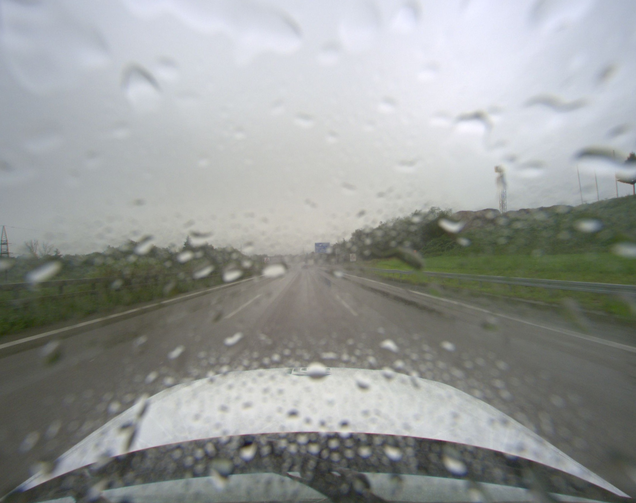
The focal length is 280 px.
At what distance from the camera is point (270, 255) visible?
64107 millimetres

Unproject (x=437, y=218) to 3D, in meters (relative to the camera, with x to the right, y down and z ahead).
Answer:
(25.63, -7.03, 62.87)

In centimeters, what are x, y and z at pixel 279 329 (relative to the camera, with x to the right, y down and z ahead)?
(-92, 179, 638)

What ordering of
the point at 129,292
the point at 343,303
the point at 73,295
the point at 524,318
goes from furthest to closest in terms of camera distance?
1. the point at 343,303
2. the point at 129,292
3. the point at 73,295
4. the point at 524,318

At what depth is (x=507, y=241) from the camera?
4295cm

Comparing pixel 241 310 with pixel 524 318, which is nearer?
pixel 524 318

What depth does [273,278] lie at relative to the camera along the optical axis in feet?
209

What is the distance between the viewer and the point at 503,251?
39.9 meters

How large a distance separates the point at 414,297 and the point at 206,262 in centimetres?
1663

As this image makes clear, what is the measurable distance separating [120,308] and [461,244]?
5560cm

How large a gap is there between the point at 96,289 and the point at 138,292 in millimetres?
2043

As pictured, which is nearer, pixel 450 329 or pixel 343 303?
pixel 450 329

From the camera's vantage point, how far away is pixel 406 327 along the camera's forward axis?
6401 millimetres

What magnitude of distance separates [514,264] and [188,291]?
69.5 feet

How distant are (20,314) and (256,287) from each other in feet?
187

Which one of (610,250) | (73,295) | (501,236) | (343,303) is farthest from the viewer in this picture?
(343,303)

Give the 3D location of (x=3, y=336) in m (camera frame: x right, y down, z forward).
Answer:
(-7.04, 1.88, 5.85)

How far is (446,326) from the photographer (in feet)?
21.7

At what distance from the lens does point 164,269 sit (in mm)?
14140

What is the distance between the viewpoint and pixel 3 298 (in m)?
6.86

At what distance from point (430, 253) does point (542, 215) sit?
17920 millimetres

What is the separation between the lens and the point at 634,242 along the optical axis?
25674mm

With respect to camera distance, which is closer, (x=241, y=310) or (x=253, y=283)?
(x=241, y=310)
